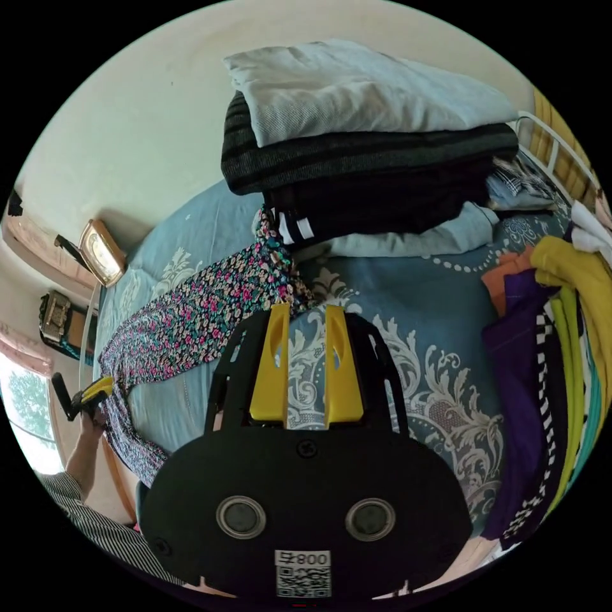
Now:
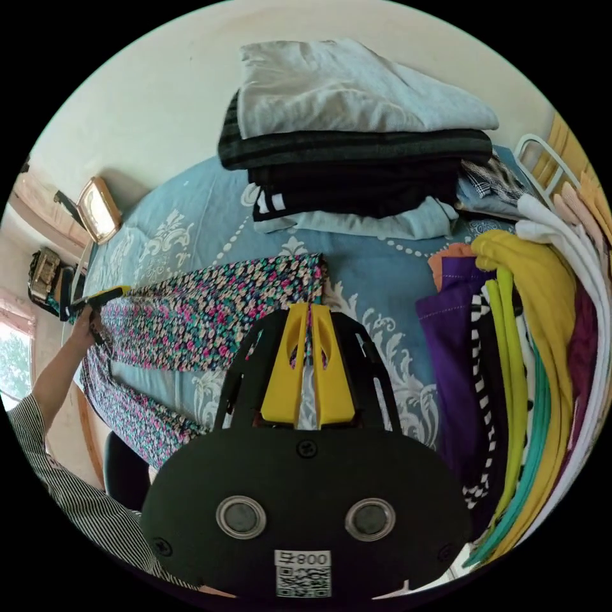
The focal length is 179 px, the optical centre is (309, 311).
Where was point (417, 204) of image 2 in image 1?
[457, 212]
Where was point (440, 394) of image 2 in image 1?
[509, 424]
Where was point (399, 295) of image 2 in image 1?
[459, 323]
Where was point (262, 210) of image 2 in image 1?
[286, 241]
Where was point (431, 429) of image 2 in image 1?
[496, 457]
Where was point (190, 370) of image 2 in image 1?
hidden
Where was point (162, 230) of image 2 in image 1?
[169, 271]
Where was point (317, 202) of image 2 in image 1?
[351, 223]
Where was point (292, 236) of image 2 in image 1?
[323, 267]
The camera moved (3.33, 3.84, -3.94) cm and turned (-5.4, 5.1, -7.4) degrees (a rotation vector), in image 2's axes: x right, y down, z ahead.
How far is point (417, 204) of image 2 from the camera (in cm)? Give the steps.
Match in image 1: (457, 212)
Lens distortion: too large to triangulate
Depth by eye ~ 20.3 cm
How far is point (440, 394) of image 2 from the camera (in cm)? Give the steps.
Match in image 1: (509, 424)
Lens distortion: too large to triangulate
Depth by eye ~ 15.0 cm
